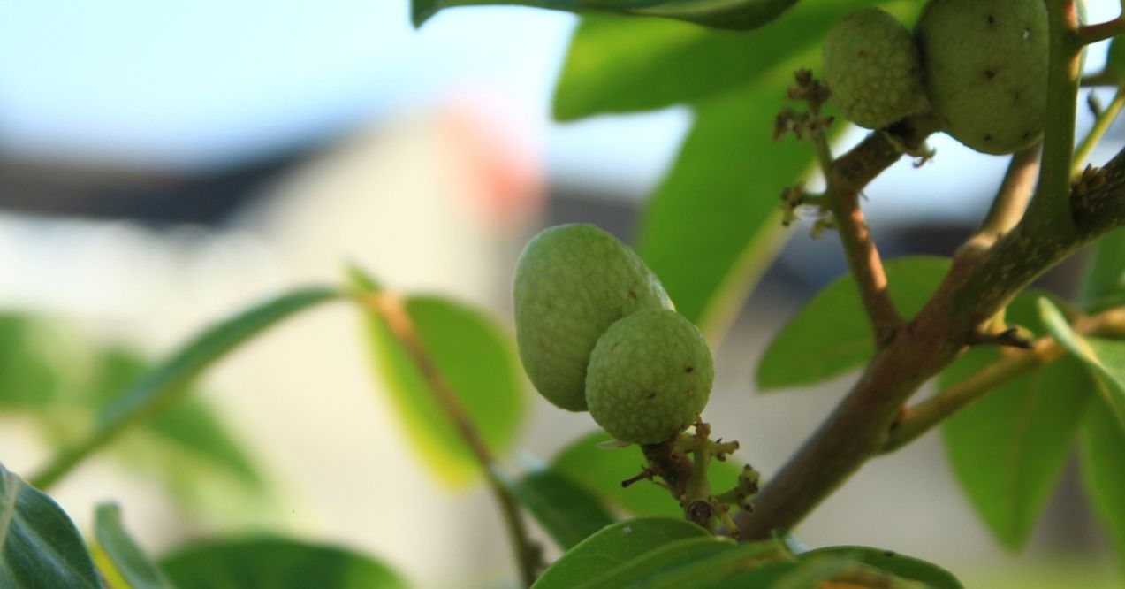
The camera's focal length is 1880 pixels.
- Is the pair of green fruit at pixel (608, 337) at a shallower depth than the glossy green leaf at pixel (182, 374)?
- yep
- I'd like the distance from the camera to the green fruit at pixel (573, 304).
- around 293 mm
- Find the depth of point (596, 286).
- around 293 mm
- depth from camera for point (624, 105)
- around 408 mm
